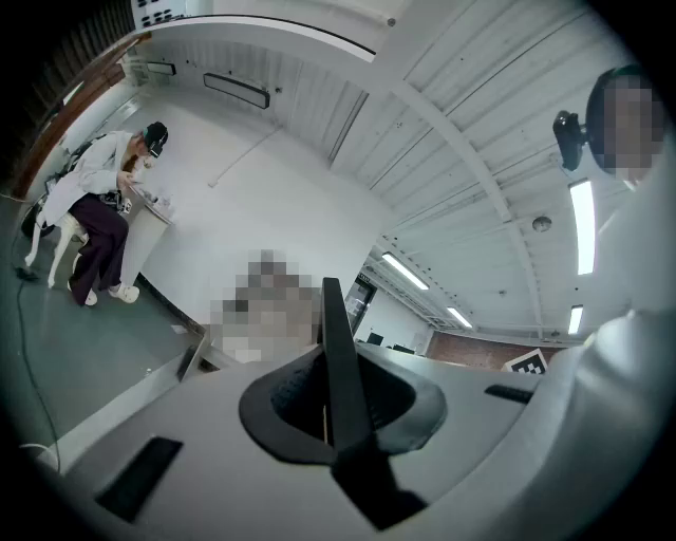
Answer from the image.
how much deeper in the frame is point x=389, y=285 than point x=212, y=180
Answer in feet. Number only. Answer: 10.2
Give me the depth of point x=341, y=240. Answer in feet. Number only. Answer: 6.0
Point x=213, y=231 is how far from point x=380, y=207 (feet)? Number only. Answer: 6.8
